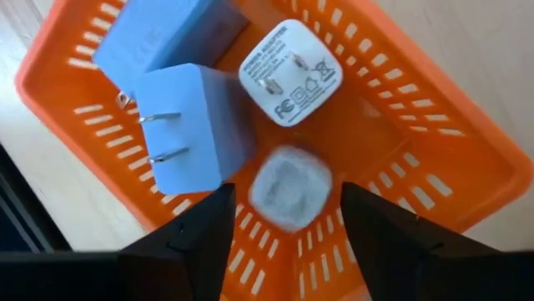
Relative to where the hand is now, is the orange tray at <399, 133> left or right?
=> right
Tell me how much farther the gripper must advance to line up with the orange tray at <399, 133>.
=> 0.033m
